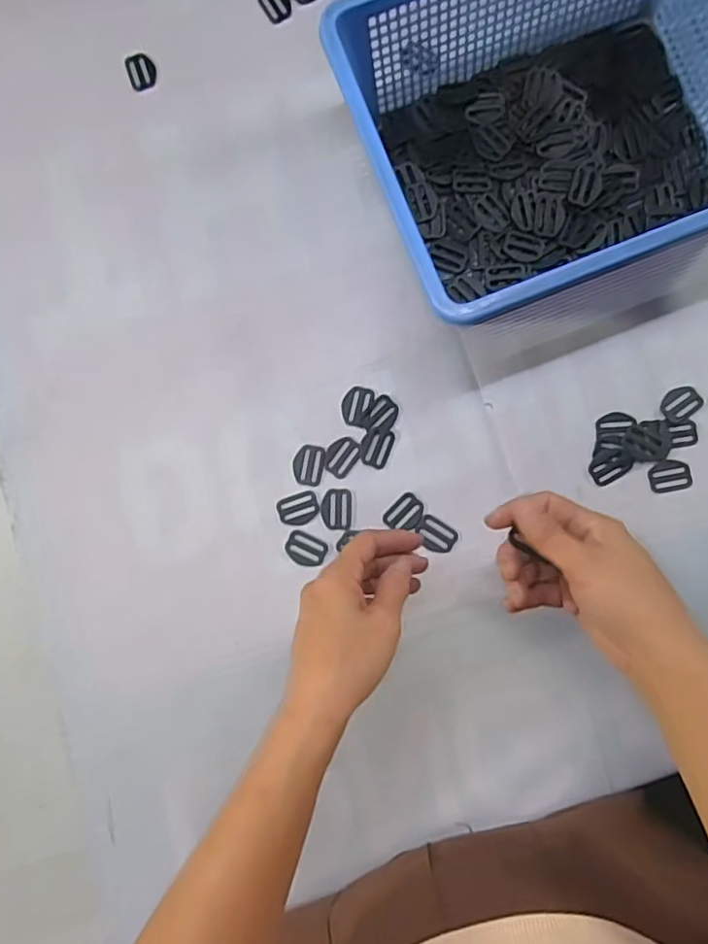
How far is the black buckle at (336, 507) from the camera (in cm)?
46.2
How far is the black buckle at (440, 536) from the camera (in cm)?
46.0
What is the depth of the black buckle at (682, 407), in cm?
46.5
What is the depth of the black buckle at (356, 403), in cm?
47.2
